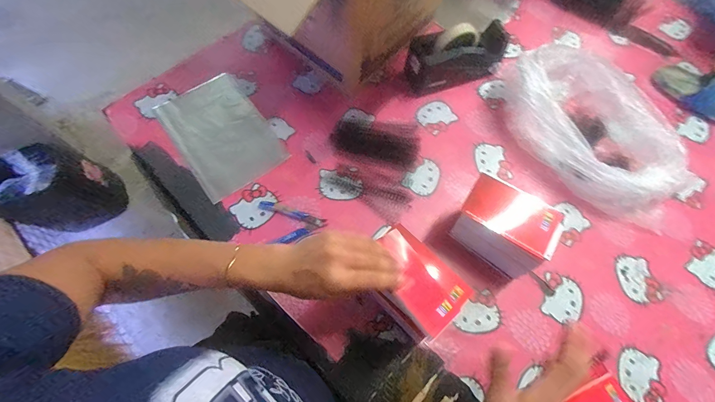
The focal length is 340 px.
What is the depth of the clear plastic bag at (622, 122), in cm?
64.1
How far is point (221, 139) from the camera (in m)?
0.652
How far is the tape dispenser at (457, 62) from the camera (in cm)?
68.7
